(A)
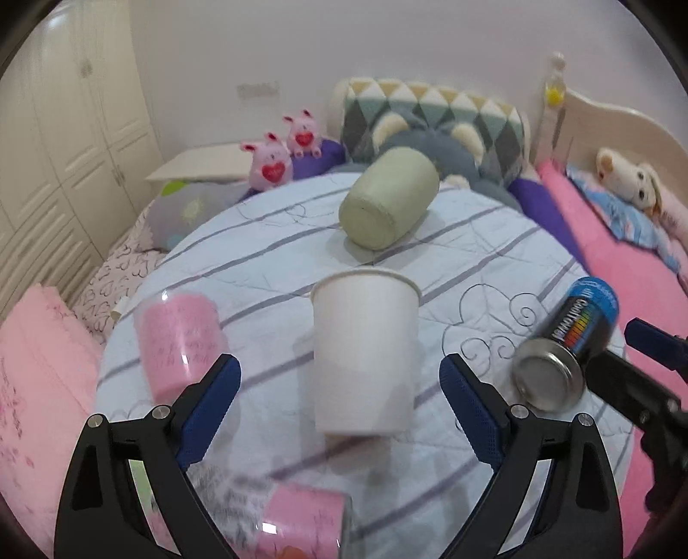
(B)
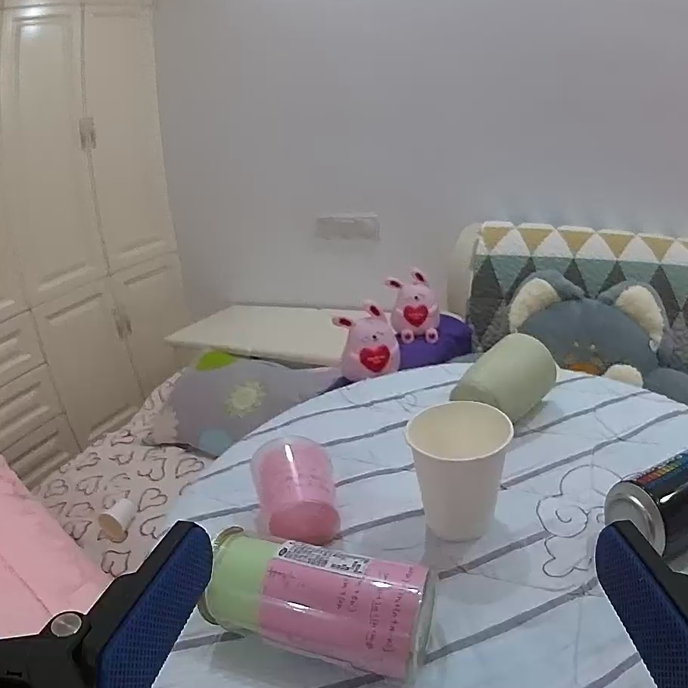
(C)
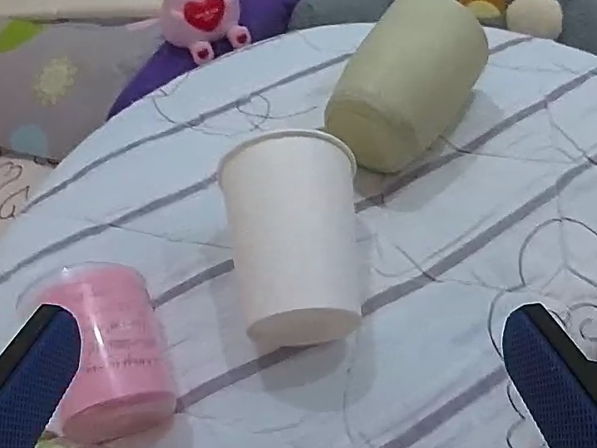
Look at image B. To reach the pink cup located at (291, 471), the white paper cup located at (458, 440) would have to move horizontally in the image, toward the left.
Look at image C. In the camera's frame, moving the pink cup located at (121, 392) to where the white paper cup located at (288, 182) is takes 7 cm to the right, 9 cm up and 5 cm forward.
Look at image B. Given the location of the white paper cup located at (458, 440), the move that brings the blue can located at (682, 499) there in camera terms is 14 cm to the left, 3 cm up and 8 cm forward.
